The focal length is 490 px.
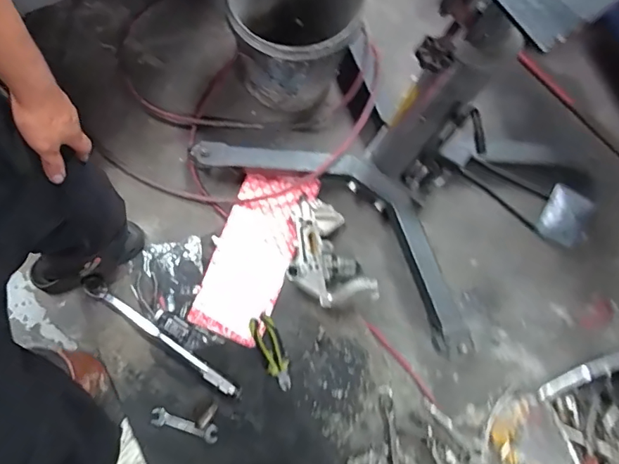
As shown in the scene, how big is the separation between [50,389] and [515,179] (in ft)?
3.285

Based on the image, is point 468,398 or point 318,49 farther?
point 468,398

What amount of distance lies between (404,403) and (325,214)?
19.01 inches

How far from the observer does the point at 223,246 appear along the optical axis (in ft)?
4.003

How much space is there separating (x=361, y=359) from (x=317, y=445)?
0.214m

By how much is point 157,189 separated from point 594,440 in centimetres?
116.2

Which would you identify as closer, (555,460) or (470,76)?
(470,76)

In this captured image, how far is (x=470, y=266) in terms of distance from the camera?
130.9cm

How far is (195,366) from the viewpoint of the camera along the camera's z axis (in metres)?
1.135

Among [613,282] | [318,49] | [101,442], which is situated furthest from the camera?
[613,282]

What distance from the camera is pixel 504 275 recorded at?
4.271 ft

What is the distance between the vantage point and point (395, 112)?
1.246 meters

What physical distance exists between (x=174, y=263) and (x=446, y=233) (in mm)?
707

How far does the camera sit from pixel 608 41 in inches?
50.49

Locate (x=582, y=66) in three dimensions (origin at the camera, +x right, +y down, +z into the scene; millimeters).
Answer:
(722, -445, 1377)

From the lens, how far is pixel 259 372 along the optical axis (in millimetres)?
1150

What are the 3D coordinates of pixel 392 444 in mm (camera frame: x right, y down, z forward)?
(184, 486, 1162)

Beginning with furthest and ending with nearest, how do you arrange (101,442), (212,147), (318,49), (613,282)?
(613,282) → (212,147) → (318,49) → (101,442)

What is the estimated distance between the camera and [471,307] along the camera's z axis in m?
1.255

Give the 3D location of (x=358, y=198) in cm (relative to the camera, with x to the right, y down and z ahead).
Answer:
(12.2, -8.8, 128.3)

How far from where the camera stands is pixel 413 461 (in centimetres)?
114.5

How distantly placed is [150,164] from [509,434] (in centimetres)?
104.5
